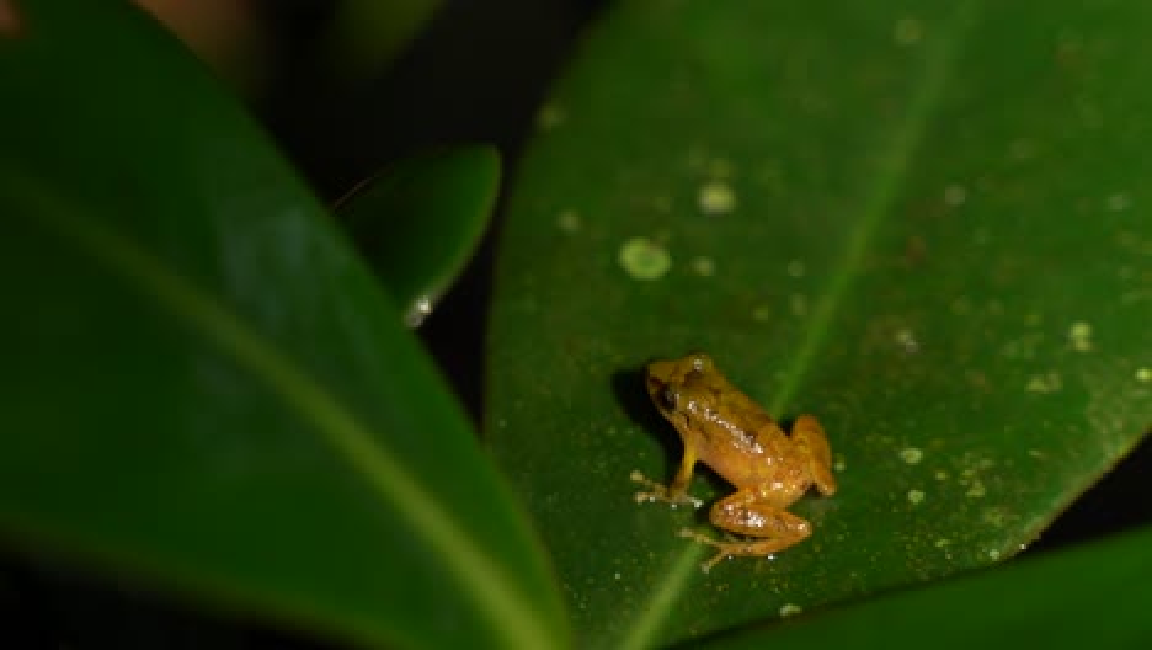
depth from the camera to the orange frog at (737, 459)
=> 0.20 meters
